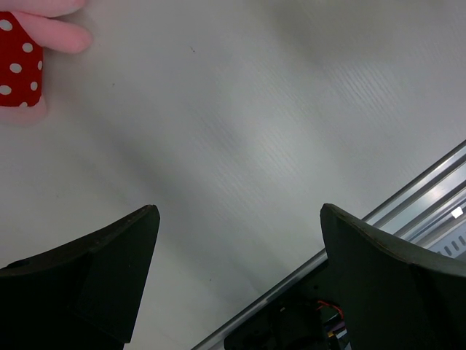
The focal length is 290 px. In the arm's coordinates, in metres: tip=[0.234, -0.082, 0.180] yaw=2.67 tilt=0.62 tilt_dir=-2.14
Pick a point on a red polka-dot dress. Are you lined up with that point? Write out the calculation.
Red polka-dot dress: at (22, 56)
Spot straight below the gripper: (230, 154)
Gap right in the image: about -0.167 m
Gap up in the image: about 0.093 m
Image right, in the arm's axes = (cos(yaw), sin(yaw)) = (cos(2.67), sin(2.67)) = (-0.891, 0.454)
Image up, in the arm's axes = (-sin(yaw), cos(yaw)) = (-0.454, -0.891)
Move = gap right * image right + gap up * image up = -0.167 * (-0.891, 0.454) + 0.093 * (-0.454, -0.891) = (0.107, -0.159) m
New position = tip + move = (0.234, -0.082) + (0.107, -0.159) = (0.341, -0.241) m
Distance to move = sqrt(0.107^2 + (-0.159)^2) = 0.192 m
Lined up (within 0.02 m)? 0.192 >= 0.02, so no
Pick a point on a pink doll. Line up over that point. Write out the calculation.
Pink doll: at (28, 27)
Spot straight below the gripper: (230, 154)
Gap right in the image: about -0.158 m
Gap up in the image: about 0.115 m
Image right, in the arm's axes = (cos(yaw), sin(yaw)) = (cos(2.67), sin(2.67)) = (-0.891, 0.454)
Image up, in the arm's axes = (-sin(yaw), cos(yaw)) = (-0.454, -0.891)
Move = gap right * image right + gap up * image up = -0.158 * (-0.891, 0.454) + 0.115 * (-0.454, -0.891) = (0.089, -0.174) m
New position = tip + move = (0.234, -0.082) + (0.089, -0.174) = (0.323, -0.256) m
Distance to move = sqrt(0.089^2 + (-0.174)^2) = 0.195 m
Lined up before moving (within 0.02 m)? 0.195 >= 0.02, so no
